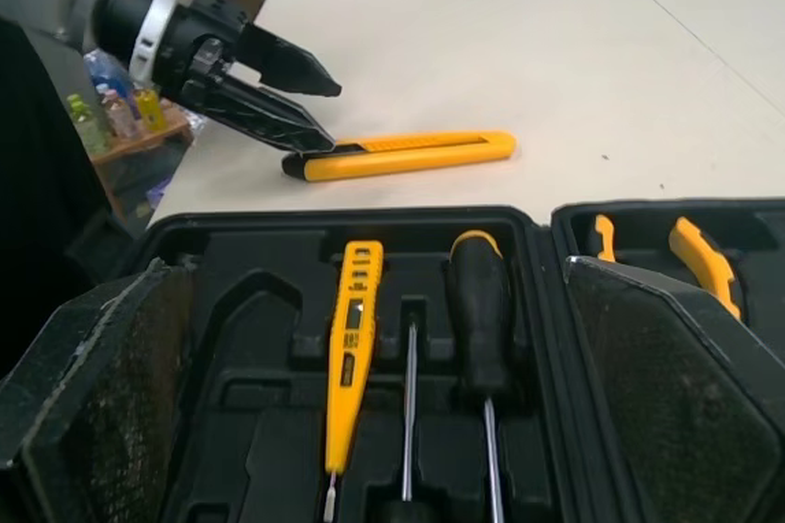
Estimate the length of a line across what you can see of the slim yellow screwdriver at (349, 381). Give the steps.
Real size: about 1.4 cm
Edge pixels: (328, 379), (365, 384)
Size in the image = sqrt((365 - 328)^2 + (384 - 379)^2) = 37 px
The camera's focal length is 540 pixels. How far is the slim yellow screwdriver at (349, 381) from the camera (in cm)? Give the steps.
Depth = focal length * real size / size in the image = 540 * 1.4 / 37 = 20.4 cm
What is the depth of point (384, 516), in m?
0.159
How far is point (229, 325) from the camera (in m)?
0.237
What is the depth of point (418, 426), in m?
0.182
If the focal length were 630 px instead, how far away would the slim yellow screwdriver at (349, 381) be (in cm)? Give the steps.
Depth = focal length * real size / size in the image = 630 * 1.4 / 37 = 23.8 cm
